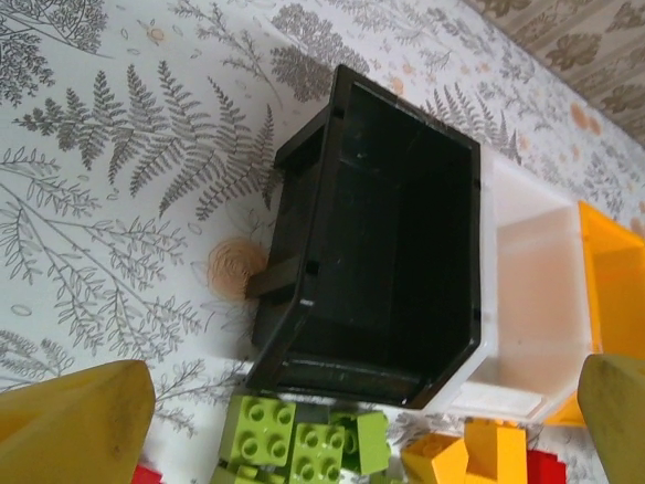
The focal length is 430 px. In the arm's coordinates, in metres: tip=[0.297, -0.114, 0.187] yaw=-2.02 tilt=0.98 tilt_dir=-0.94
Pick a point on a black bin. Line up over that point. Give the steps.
Black bin: at (376, 252)
Where the gripper would land: (174, 383)
Gap right in the picture: about 0.129 m
Gap up in the picture: about 0.091 m
Picture right, in the arm's axes = (cos(yaw), sin(yaw)) = (cos(-2.02), sin(-2.02)) = (-0.434, -0.901)
Picture up, in the arm's axes = (-sin(yaw), cos(yaw)) = (0.901, -0.434)
Move = gap right * picture right + gap up * picture up = 0.129 * (-0.434, -0.901) + 0.091 * (0.901, -0.434) = (0.026, -0.156) m
New position = tip + move = (0.297, -0.114) + (0.026, -0.156) = (0.323, -0.270) m
Distance to move = sqrt(0.026^2 + (-0.156)^2) = 0.158 m
Already lined up (within 0.02 m)? 0.158 >= 0.02, so no
